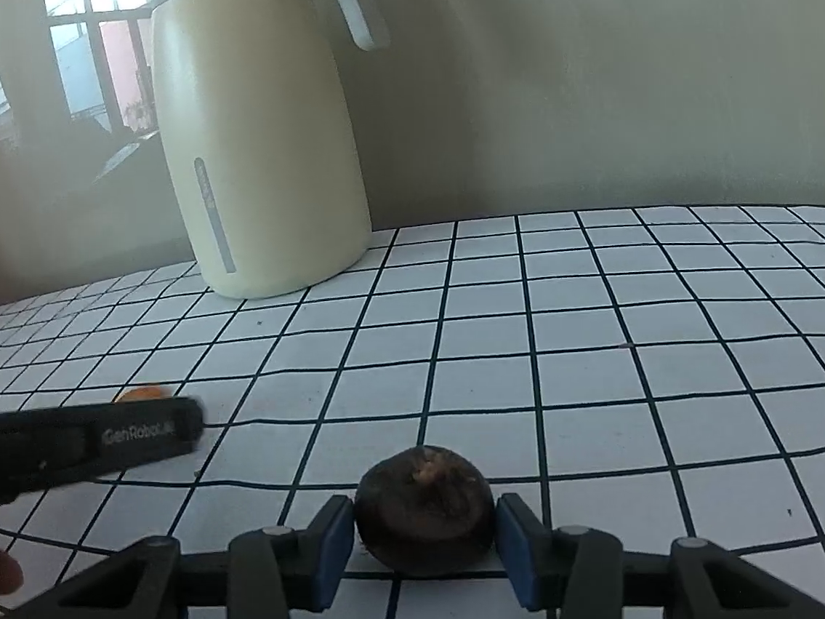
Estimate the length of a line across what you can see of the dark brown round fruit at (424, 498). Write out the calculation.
Actual size ≈ 3.5 cm
Opposite edges: (424, 445), (424, 576)
Apparent size = 576 - 445 = 131 px
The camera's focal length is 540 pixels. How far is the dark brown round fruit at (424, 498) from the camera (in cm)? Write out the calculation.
Distance from the camera = focal length × actual size / apparent size = 540 × 3.5 / 131 = 14.4 cm
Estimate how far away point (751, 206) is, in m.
0.370
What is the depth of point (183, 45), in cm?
26.1
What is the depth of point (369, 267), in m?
0.366
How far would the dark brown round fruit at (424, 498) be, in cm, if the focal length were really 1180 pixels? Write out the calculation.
Distance from the camera = focal length × actual size / apparent size = 1180 × 3.5 / 131 = 31.5 cm
